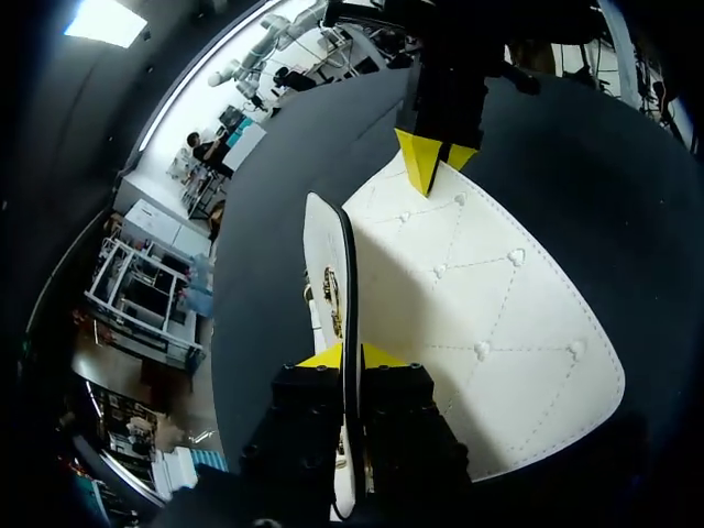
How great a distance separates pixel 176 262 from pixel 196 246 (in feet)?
2.290

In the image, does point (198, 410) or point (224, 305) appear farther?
point (198, 410)

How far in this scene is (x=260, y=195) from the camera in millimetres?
556

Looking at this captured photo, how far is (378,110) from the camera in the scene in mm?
354

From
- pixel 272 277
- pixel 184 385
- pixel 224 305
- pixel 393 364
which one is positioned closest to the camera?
pixel 393 364

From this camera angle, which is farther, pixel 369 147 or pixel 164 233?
pixel 164 233

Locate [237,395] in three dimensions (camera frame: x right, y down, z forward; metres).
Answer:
(-0.163, 0.189, 0.263)

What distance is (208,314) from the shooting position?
267.5cm

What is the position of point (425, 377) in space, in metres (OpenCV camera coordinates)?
(0.028, 0.043, 0.077)

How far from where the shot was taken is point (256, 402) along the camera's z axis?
0.757ft

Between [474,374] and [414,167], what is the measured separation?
0.381 feet

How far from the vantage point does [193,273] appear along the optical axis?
2.993m

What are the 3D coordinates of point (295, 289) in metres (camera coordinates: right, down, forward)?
(-0.067, 0.032, 0.270)

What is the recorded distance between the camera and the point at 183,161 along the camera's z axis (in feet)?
12.401

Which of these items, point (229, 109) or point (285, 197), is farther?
point (229, 109)

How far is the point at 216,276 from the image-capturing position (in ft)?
1.736

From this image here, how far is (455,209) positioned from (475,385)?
90mm

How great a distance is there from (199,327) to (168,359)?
0.778 meters

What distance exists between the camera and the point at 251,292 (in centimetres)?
34.9

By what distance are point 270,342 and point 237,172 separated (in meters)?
1.250

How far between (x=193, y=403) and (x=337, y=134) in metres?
3.522

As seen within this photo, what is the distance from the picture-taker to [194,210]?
165.81 inches

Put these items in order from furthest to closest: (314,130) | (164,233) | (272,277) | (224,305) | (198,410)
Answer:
(164,233)
(198,410)
(314,130)
(224,305)
(272,277)
